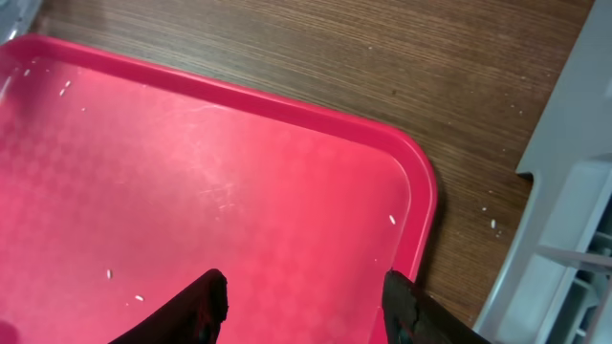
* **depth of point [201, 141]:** 25.2 centimetres
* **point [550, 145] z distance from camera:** 18.5 centimetres
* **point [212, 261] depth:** 23.4 centimetres
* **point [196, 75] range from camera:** 24.9 centimetres
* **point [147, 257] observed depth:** 24.3 centimetres
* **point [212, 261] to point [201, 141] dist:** 9.5 centimetres
